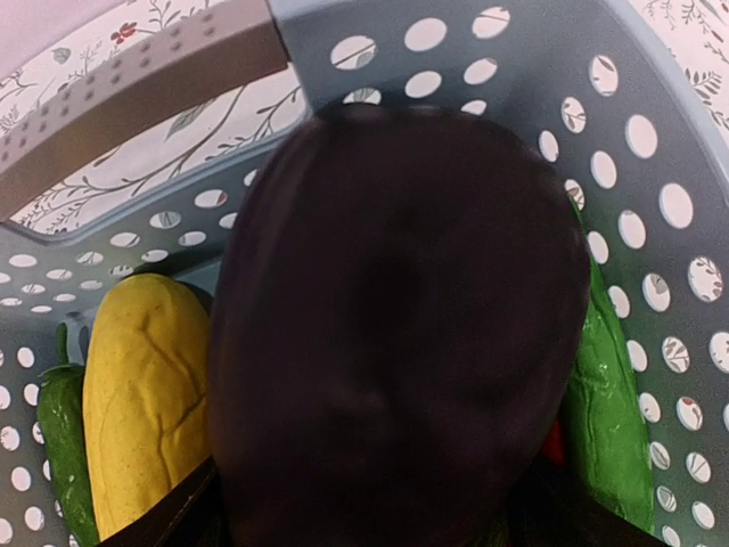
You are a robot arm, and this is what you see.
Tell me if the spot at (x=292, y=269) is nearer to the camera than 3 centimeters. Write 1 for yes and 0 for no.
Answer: 0
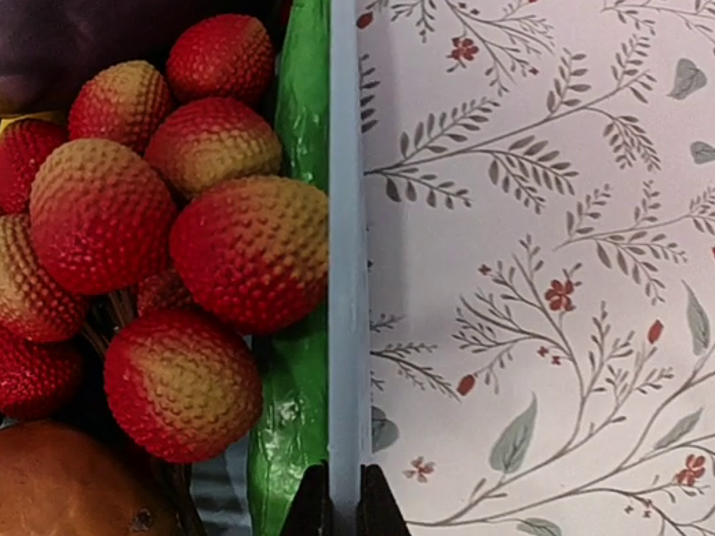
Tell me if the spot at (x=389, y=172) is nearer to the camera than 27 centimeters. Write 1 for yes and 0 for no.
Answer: 1
